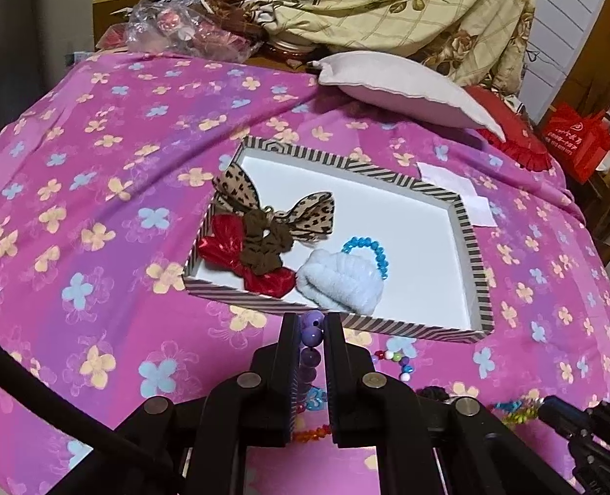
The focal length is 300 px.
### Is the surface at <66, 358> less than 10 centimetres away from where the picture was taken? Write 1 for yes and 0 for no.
0

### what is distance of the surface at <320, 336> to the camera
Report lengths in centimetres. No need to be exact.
12 centimetres

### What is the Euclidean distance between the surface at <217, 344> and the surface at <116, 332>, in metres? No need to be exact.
0.10 metres

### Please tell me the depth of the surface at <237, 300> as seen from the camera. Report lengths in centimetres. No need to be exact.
27 centimetres

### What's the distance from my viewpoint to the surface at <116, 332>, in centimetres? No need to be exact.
24 centimetres

